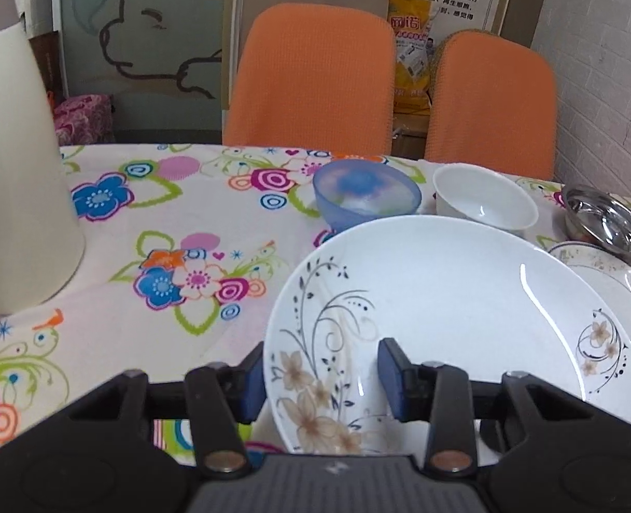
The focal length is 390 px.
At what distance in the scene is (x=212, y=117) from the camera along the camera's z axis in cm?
142.9

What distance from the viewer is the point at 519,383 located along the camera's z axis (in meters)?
0.088

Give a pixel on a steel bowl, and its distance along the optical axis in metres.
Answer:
(608, 226), 0.398 metres

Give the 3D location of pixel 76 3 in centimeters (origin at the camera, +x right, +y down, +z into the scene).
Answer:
(-94.7, -96.4, 103.8)

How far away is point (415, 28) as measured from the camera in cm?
107.5

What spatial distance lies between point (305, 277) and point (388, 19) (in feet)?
3.908

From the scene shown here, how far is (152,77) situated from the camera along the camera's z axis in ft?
4.242

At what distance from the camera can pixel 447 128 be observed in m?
0.867

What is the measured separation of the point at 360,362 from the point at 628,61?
1105mm

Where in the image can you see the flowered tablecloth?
(183, 221)

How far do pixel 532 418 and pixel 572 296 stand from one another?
0.141 meters

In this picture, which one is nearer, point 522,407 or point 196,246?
point 522,407

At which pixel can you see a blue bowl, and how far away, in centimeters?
(365,193), 40.7 centimeters

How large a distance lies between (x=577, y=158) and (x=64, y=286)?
1.246m

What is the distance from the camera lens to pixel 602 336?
159mm

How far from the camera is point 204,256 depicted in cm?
32.4

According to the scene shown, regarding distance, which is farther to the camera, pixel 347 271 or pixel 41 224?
pixel 41 224

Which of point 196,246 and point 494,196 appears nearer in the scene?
point 196,246

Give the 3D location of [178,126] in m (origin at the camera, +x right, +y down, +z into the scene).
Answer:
(-0.564, -0.524, 1.439)

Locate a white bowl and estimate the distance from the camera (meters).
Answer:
(484, 203), 0.407 meters

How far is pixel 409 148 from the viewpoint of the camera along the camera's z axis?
1.144 metres
